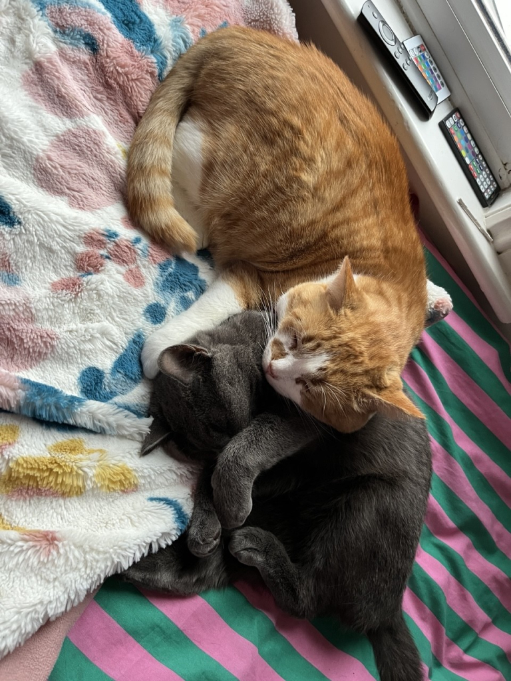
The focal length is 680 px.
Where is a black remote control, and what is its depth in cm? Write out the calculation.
Location: (470, 158)
Endpoints: (448, 114), (492, 202)
Size in the image = √((492 - 448)² + (202 - 114)²) = 98 px
Physical size ≈ 11.5 cm
Distance = focal length · physical size / size in the image = 680 · 11.5 / 98 = 79.8 cm
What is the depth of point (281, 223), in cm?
61.6
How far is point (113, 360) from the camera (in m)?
0.562
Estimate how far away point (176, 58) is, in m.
0.647
